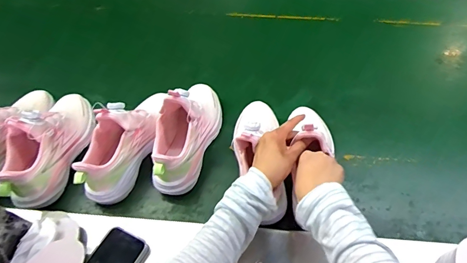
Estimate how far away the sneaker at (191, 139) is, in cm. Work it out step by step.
Opposite edges: (202, 83), (167, 195)
Real span across the line of sight ≈ 22.8 cm
Apparent span = √((202 - 167)² + (195 - 83)²) = 117 px
Focal length ≈ 340 px
Distance = focal length × real span / apparent span = 340 × 22.8 / 117 = 66.3 cm
